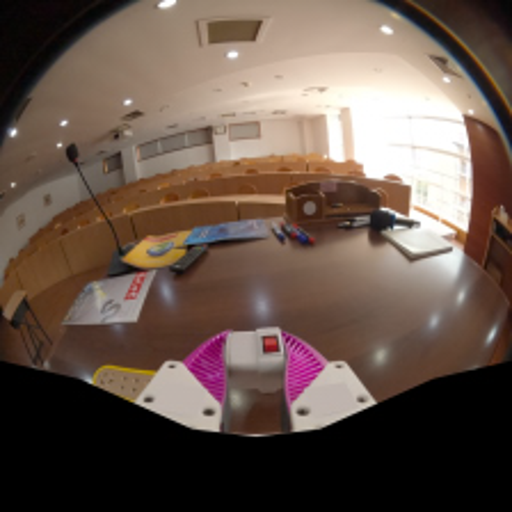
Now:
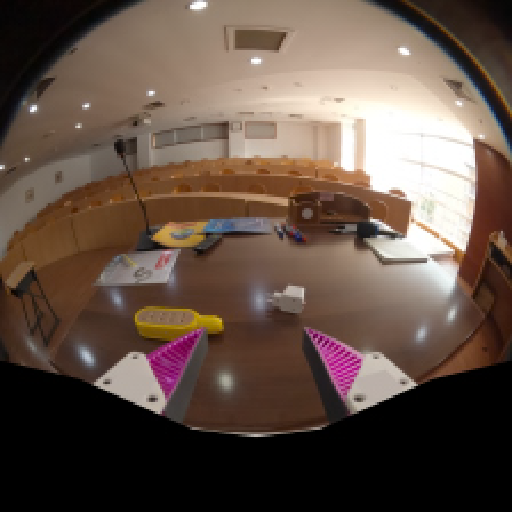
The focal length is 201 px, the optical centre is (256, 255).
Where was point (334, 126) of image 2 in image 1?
[319, 119]
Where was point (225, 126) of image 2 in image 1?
[208, 131]
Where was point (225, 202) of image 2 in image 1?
[214, 207]
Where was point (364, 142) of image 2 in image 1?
[352, 131]
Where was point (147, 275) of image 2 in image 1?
[115, 310]
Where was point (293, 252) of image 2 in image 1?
[298, 257]
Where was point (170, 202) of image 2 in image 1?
[157, 213]
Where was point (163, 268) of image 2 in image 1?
[134, 299]
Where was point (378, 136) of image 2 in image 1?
[365, 123]
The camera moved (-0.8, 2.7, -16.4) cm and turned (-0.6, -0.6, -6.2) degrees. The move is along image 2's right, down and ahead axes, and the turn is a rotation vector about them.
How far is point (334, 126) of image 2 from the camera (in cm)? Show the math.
Match in image 1: (319, 119)
Lens distortion: too large to triangulate
Estimated depth: about 549.3 cm
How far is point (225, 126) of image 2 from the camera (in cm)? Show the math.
Match in image 1: (208, 131)
Lens distortion: too large to triangulate
Estimated depth: about 606.1 cm
